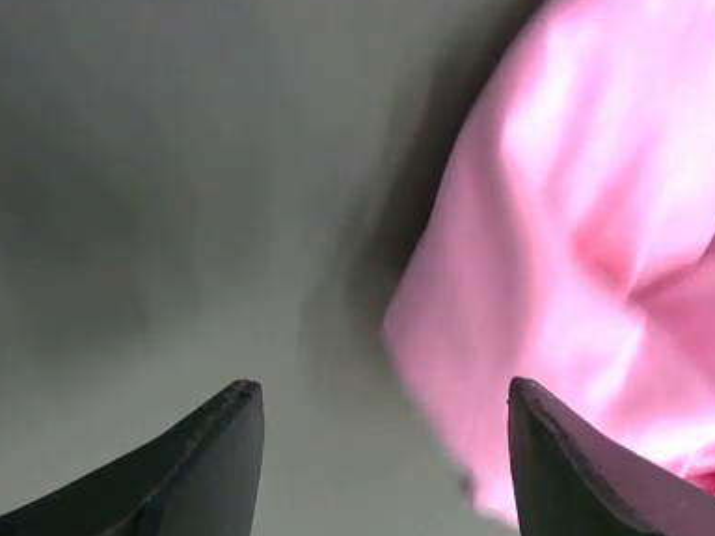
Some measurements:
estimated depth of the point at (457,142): 0.173 metres
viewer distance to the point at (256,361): 0.178 metres
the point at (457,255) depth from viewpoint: 0.170 metres
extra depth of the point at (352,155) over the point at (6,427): 0.023 metres
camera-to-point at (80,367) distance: 0.150 metres
